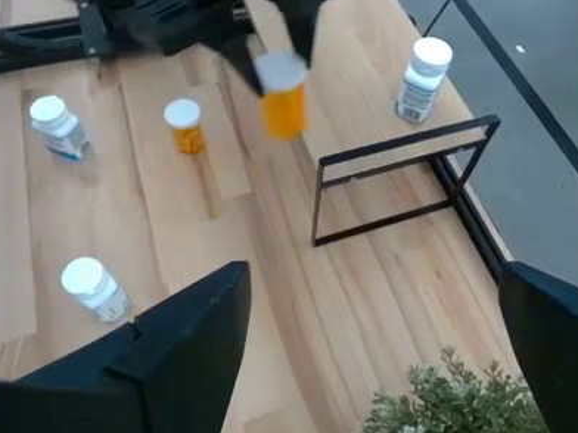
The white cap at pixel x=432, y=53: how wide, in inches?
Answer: 1.4 inches.
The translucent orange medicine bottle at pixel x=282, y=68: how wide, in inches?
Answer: 1.3 inches.
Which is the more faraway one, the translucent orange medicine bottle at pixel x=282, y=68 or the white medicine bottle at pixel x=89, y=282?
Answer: The white medicine bottle.
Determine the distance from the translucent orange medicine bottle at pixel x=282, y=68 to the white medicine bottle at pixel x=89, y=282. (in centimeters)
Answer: 28.6 centimeters.
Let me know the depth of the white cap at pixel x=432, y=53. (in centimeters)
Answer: 47.4 centimeters.
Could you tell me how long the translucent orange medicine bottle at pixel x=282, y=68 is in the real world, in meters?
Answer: 0.077 meters.
